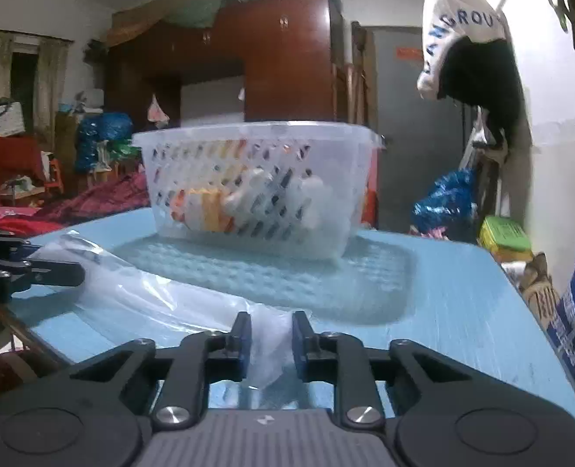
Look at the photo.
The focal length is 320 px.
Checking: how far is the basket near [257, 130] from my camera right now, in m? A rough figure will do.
Approx. 0.3 meters
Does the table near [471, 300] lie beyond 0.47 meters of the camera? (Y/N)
N
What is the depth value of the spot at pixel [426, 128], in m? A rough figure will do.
Approx. 2.5 meters
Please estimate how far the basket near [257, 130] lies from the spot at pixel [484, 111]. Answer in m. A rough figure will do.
Approx. 1.3 meters
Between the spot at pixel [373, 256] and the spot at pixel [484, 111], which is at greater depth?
The spot at pixel [484, 111]
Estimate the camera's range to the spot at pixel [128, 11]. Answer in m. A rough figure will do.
Approx. 2.9 meters
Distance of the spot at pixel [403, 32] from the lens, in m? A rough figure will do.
Approx. 2.3 meters
